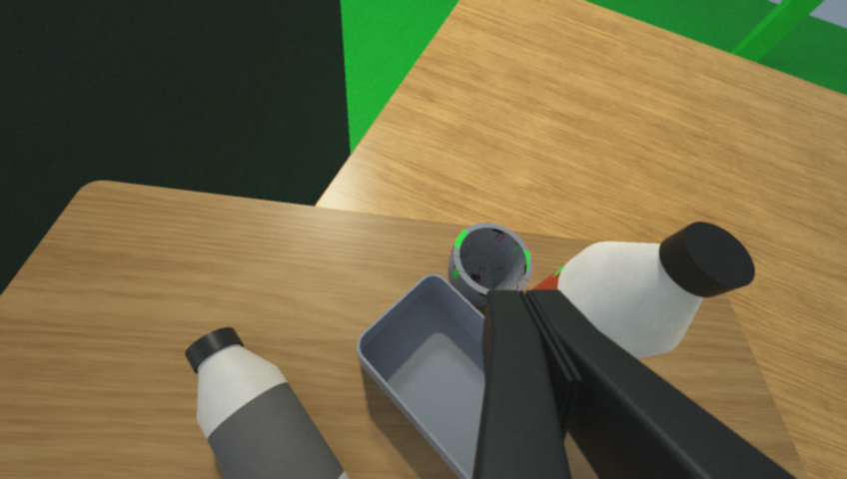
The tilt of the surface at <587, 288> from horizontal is 59°.
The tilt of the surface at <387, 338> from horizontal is 0°.
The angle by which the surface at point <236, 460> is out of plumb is 60°.
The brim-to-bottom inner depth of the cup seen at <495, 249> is 4.8 centimeters.
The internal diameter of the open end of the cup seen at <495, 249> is 5.5 centimeters.
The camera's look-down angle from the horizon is 60°.
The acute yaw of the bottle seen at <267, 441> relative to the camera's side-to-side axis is 49°.
